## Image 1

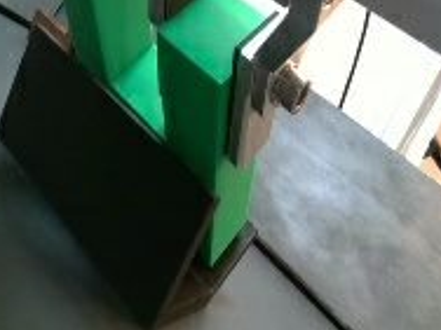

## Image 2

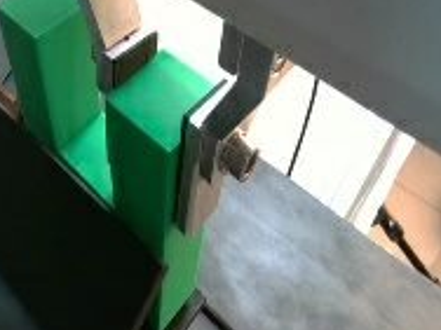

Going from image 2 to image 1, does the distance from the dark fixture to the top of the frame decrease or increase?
decrease

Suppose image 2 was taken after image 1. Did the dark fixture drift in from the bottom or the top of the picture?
the top

